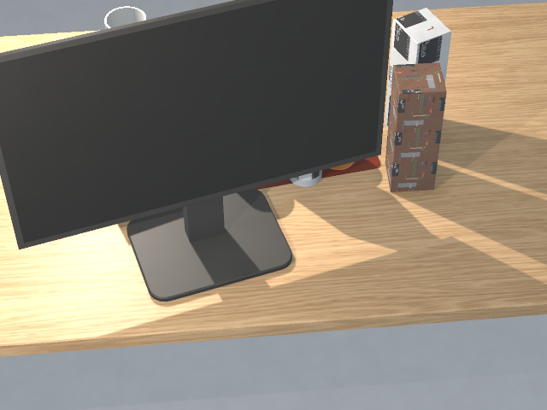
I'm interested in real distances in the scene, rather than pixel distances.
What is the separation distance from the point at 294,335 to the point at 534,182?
37.59 inches

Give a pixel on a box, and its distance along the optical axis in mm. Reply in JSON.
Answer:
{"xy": [414, 126], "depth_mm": 1772}

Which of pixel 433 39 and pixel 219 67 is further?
pixel 433 39

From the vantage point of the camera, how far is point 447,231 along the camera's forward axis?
1816mm

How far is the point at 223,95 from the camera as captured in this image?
1591mm

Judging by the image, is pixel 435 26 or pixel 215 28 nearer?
pixel 215 28

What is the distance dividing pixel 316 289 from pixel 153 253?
24.9 centimetres

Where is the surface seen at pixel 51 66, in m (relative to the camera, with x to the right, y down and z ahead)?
(-0.270, -0.169, 1.460)

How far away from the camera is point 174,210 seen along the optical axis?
183.6 centimetres

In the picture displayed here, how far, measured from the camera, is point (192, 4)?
3.54 metres

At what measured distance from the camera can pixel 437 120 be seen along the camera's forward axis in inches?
69.47

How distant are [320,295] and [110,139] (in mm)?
388

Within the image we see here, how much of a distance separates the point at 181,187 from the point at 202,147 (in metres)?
0.08

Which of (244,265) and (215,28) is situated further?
(244,265)

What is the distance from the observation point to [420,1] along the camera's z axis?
11.604 feet

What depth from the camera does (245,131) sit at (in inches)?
65.11

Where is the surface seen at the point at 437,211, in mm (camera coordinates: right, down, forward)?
(252, 10, 1844)

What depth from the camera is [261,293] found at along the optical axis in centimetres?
173.6
